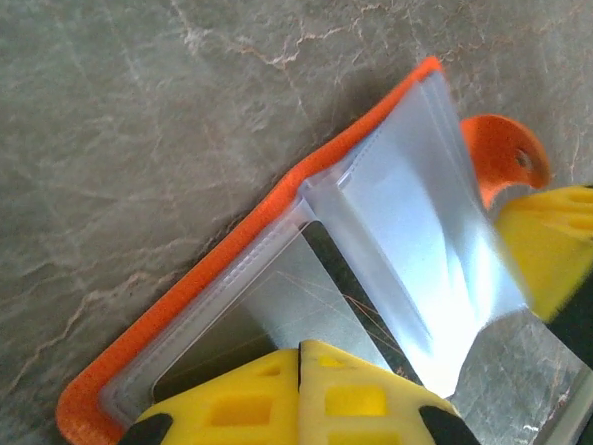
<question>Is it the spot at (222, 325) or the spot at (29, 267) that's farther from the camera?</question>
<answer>the spot at (222, 325)</answer>
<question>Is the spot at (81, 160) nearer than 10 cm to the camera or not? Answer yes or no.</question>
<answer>yes</answer>
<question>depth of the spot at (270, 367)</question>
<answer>approximately 7.9 cm</answer>
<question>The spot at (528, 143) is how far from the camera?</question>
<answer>approximately 14.5 cm</answer>
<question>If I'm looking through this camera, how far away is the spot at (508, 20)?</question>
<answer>approximately 21.0 cm</answer>
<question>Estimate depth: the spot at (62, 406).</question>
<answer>approximately 7.4 cm</answer>
